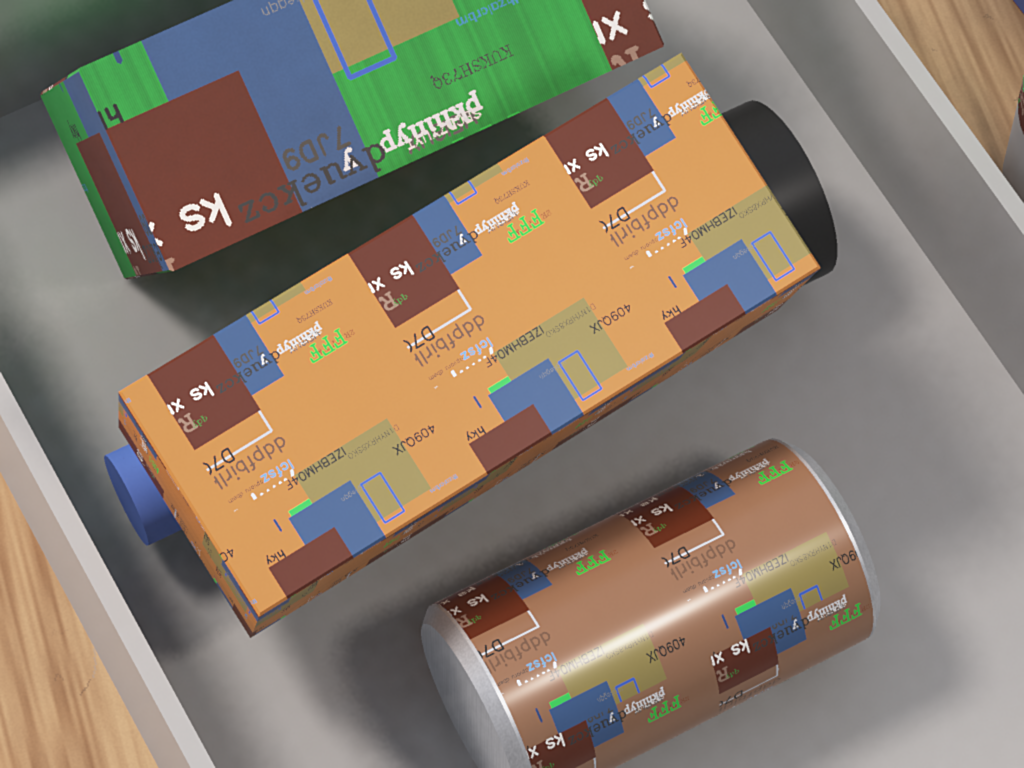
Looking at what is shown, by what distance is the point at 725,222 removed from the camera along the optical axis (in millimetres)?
983

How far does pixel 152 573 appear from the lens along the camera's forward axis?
1.065 m

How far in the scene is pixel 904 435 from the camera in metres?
1.088

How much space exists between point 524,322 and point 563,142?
2.09 inches

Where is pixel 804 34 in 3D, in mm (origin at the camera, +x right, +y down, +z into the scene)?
(95, -114, 1132)

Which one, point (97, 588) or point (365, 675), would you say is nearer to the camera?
point (97, 588)

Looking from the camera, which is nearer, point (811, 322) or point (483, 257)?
point (483, 257)

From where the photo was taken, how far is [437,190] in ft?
3.711

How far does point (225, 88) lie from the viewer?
1030 mm

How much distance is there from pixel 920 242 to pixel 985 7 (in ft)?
0.327

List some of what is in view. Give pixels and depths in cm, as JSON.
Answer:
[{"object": "box", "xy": [309, 105], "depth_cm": 103.7}]

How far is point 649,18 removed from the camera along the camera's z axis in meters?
1.064

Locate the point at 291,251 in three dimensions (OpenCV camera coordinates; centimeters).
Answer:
(-7.1, -4.3, 112.0)

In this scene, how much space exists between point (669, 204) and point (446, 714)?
17.4 cm

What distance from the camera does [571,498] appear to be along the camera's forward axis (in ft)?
3.534

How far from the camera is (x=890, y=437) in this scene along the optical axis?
108.8 cm

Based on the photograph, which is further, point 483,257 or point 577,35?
point 577,35

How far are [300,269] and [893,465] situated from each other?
7.86 inches
